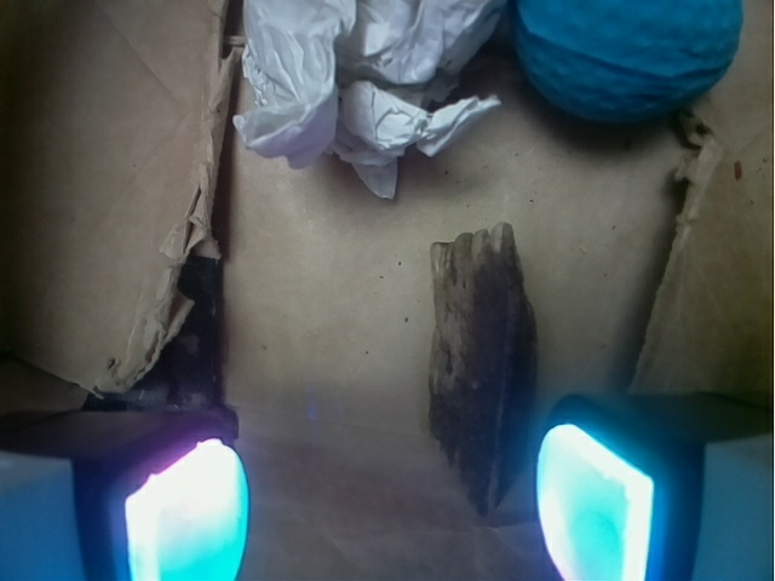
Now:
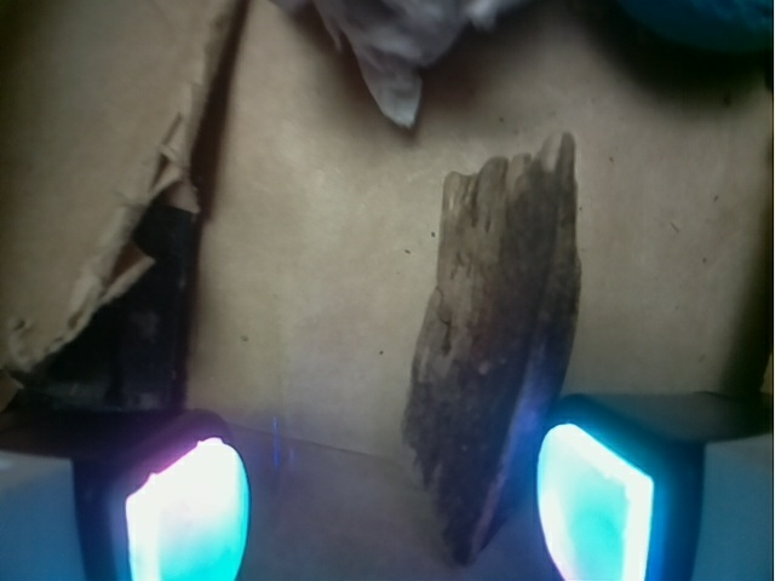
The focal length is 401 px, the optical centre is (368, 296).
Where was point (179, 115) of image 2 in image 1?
[199, 190]
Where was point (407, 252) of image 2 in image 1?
[381, 277]
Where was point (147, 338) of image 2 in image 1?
[192, 354]
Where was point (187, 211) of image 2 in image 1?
[212, 258]
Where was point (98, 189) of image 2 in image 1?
[138, 240]
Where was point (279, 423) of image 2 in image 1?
[296, 407]
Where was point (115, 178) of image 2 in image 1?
[151, 231]
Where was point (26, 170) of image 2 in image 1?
[71, 223]
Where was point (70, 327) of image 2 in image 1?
[147, 361]
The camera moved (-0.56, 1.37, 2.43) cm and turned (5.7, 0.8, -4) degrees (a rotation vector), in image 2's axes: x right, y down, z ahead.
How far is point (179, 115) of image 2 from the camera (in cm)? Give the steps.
In image 1: (199, 190)
Lens distortion: small
With the camera's turn undone = (199, 190) rotated by (-5.7, -0.8, 4) degrees = (203, 220)
Parallax in y = 220 - 115 = 105 px
Pixels from centre = 220 - 296 = -76 px
Depth = (focal length * move down - pixels from centre * move ahead) / parallax = (401 * 1.37 - (-76) * 2.43) / 105 = (549.37 - (-184.68)) / 105 = 734.05 / 105 = 7.0 cm
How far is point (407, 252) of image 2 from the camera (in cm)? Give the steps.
In image 1: (381, 277)
Lens distortion: small
With the camera's turn undone = (381, 277) rotated by (-5.7, -0.8, 4) degrees = (375, 318)
Parallax in y = 318 - 252 = 66 px
Pixels from centre = 318 - 296 = 22 px
Depth = (focal length * move down - pixels from centre * move ahead) / parallax = (401 * 1.37 - 22 * 2.43) / 66 = (549.37 - 53.46) / 66 = 495.91 / 66 = 7.5 cm
